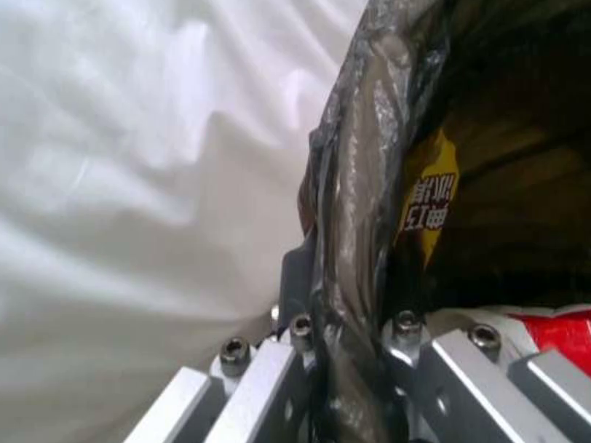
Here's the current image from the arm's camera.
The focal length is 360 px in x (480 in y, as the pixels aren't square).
> Pick the farther one: the surface at x=284, y=17 or the surface at x=34, y=169.
the surface at x=284, y=17
> How far does the surface at x=105, y=294 lie from the point of view of this shot in cm?
21.1 centimeters
> What's the distance to the surface at x=318, y=46 from the camera position in cm?
23.8 centimeters
> the depth at the surface at x=204, y=179 in cm?
22.9 centimeters
